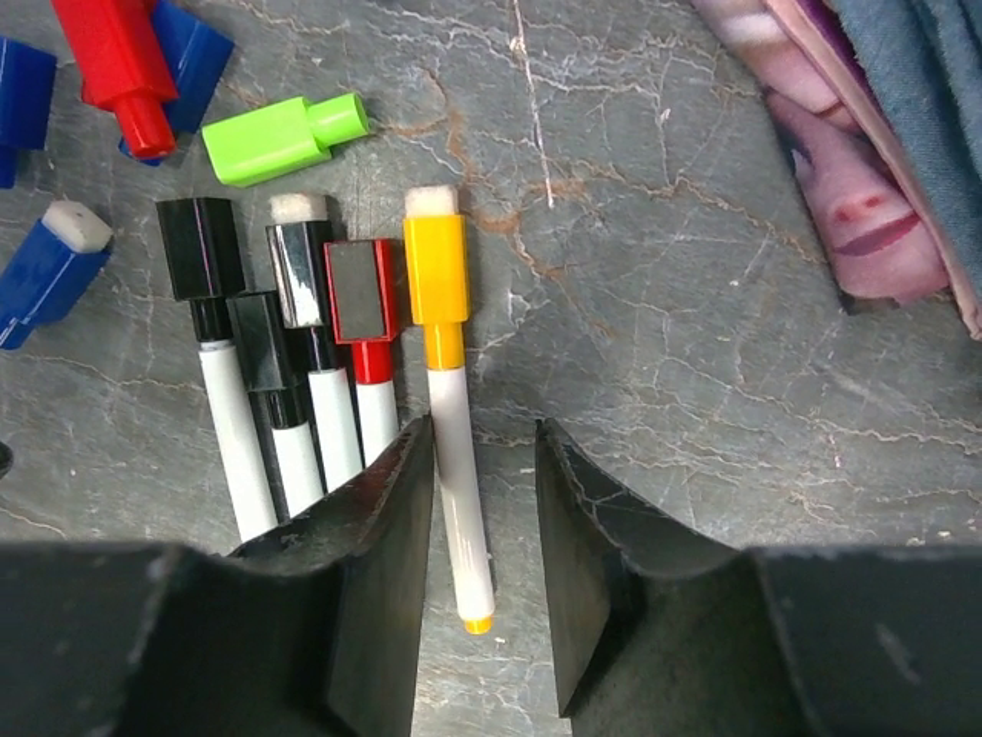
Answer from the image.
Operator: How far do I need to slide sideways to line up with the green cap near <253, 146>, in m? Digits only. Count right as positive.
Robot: -0.050
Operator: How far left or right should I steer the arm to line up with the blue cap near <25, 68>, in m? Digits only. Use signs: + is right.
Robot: -0.102
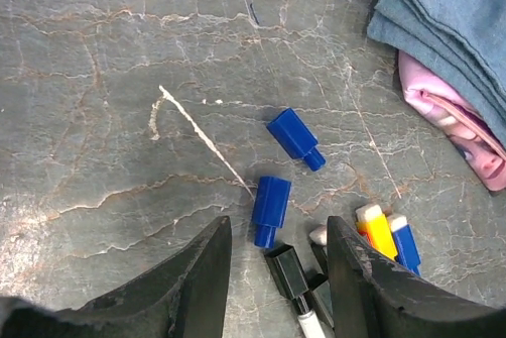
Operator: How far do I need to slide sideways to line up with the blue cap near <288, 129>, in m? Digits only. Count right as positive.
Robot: 0.005
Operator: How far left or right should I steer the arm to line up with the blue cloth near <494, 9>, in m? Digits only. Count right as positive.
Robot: 0.117
